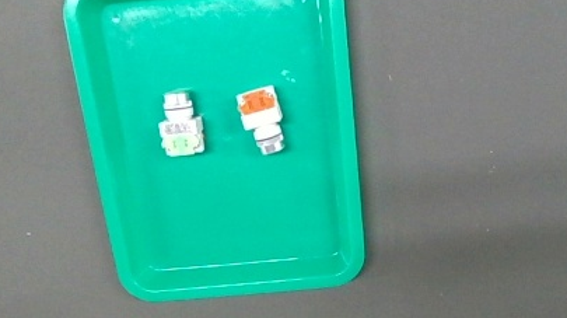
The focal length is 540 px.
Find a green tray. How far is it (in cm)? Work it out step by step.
Pixel: (227, 219)
Endpoints: (90, 143), (353, 116)
Size in the image = √((353 - 90)² + (143 - 116)²) = 264 px
Physical size ≈ 26.2 cm
Distance from the camera = focal length × physical size / size in the image = 540 × 26.2 / 264 = 53.6 cm
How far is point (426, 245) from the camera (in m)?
0.595
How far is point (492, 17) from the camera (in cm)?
53.1
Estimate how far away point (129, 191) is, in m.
0.568
